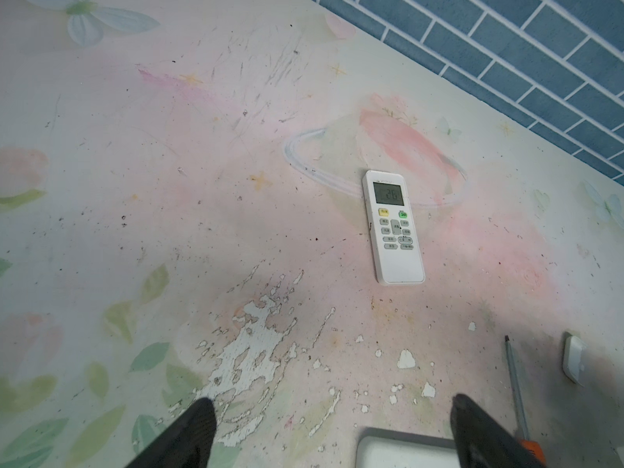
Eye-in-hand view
the face-up remote offset left or right of the gripper (cm; count right as positive) = +7
sideways alignment to the small white cover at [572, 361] (cm; count right as positive) = +32
